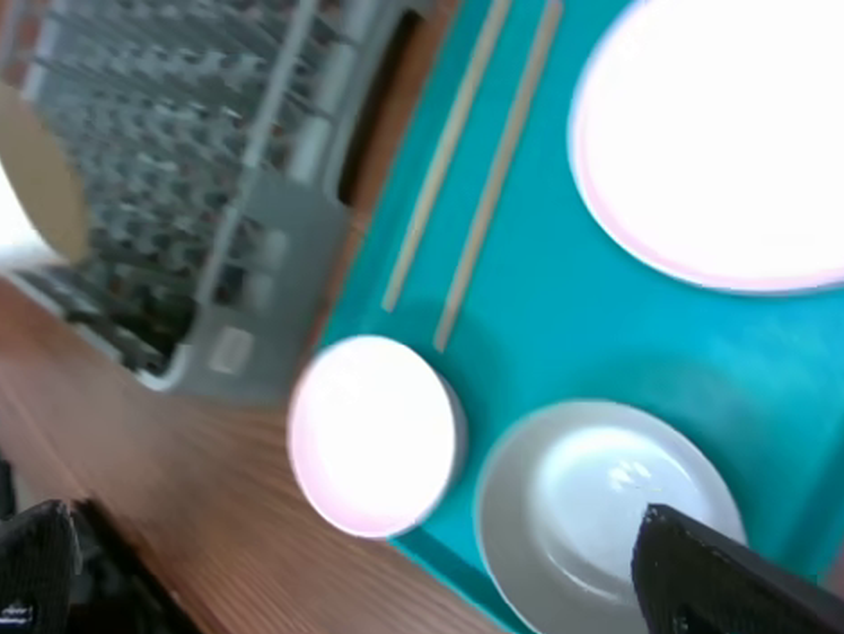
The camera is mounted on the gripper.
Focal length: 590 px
To center on the plate at (591, 460), the arm must translate right.
